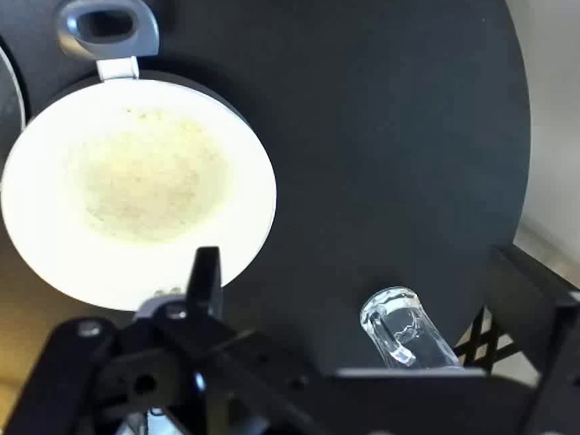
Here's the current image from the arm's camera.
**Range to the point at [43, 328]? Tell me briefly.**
Somewhere near 60.1 centimetres.

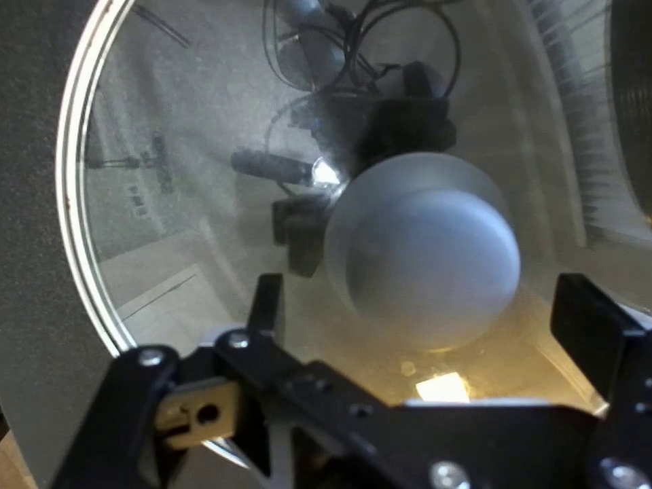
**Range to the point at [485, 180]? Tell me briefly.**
Somewhere near 15.5 centimetres.

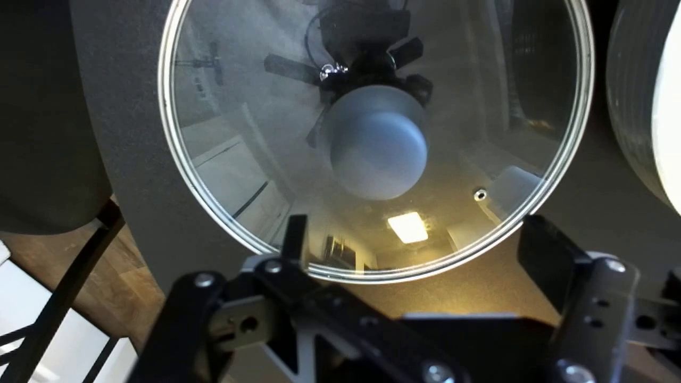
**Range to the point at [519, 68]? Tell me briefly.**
Somewhere near 23.5 centimetres.

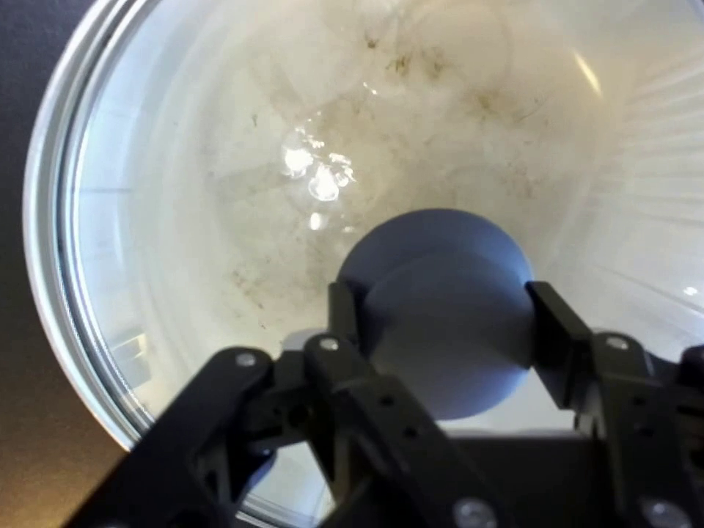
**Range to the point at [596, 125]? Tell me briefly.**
Somewhere near 23.9 centimetres.

